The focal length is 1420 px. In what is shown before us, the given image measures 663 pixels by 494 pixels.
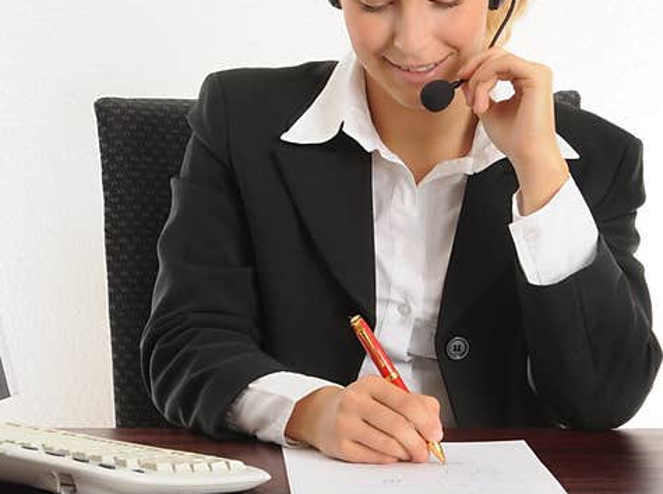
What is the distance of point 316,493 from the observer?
1.02m

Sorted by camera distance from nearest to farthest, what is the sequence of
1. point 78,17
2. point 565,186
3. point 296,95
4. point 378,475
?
point 378,475
point 565,186
point 296,95
point 78,17

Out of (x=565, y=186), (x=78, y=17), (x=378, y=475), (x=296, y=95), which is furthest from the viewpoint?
(x=78, y=17)

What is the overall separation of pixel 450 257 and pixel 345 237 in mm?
114

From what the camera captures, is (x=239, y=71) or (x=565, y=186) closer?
(x=565, y=186)

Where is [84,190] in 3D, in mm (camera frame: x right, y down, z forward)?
(-400, -91, 2290)

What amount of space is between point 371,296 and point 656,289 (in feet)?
3.24

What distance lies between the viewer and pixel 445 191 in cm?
157

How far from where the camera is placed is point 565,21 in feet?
7.51

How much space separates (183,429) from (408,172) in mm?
380

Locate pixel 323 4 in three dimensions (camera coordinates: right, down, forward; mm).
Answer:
(-13, -385, 2258)

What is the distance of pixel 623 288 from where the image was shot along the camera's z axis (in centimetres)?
138

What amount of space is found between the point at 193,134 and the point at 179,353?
1.12ft

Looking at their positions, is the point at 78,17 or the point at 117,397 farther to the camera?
the point at 78,17

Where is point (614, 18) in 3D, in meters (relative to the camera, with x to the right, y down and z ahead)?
(0.45, -0.37, 2.29)

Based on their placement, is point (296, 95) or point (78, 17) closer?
point (296, 95)

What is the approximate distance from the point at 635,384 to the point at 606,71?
3.27 feet

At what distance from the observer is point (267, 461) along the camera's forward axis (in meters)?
1.17

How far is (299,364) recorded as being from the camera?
5.13 feet

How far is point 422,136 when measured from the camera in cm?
158

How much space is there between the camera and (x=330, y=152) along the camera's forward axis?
5.14ft

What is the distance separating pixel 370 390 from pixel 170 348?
33 centimetres

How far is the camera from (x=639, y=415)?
242 centimetres
